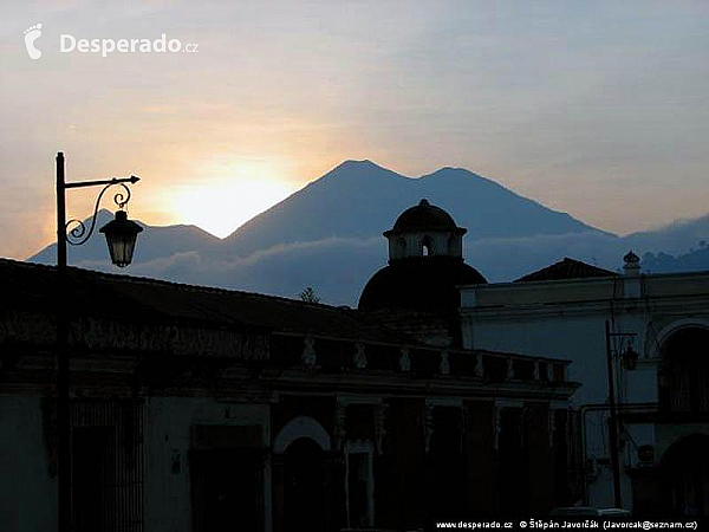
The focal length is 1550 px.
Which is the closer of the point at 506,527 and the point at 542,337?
the point at 506,527

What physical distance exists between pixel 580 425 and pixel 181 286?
71.2ft

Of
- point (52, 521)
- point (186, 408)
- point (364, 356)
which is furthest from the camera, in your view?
point (364, 356)

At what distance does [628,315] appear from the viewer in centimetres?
5166

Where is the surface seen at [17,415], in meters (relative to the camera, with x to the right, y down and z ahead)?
(-4.67, 2.07, 21.50)

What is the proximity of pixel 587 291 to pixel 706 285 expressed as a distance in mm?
3949

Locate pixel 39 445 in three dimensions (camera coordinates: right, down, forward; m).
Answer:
(-4.42, 2.51, 21.78)

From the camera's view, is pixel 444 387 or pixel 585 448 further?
pixel 585 448

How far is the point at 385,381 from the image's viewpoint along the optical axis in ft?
113

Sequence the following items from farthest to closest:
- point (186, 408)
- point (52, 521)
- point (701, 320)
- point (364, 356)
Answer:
point (701, 320)
point (364, 356)
point (186, 408)
point (52, 521)

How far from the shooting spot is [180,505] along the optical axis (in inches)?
1009

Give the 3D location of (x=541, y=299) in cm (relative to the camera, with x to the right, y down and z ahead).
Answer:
(646, 116, 5353)

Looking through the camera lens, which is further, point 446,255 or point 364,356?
point 446,255

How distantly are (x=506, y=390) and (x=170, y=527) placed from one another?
18.9 metres

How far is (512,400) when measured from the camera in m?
43.4

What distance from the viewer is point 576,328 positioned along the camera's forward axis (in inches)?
2067

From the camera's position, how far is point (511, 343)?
53.4m

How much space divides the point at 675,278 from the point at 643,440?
5.60m

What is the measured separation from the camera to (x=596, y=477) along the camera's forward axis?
52.2 metres

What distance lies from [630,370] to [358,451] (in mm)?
20131

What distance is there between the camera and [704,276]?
5119cm

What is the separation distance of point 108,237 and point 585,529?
8749 millimetres

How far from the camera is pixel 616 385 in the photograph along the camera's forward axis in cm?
5231
